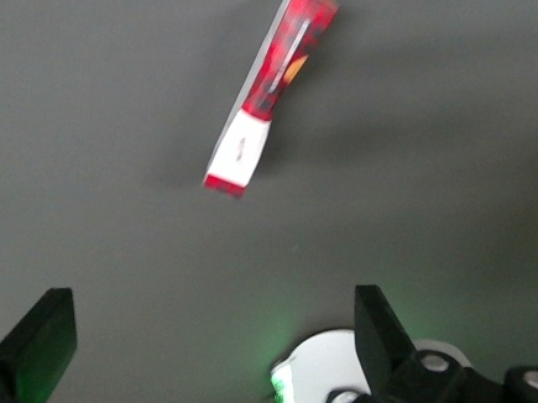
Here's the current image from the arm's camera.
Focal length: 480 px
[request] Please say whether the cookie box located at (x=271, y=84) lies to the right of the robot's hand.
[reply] Yes.
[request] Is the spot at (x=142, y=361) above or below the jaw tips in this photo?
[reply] Below.
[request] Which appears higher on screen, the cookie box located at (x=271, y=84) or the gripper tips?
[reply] The cookie box located at (x=271, y=84).
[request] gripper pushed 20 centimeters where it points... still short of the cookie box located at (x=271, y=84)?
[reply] Yes.
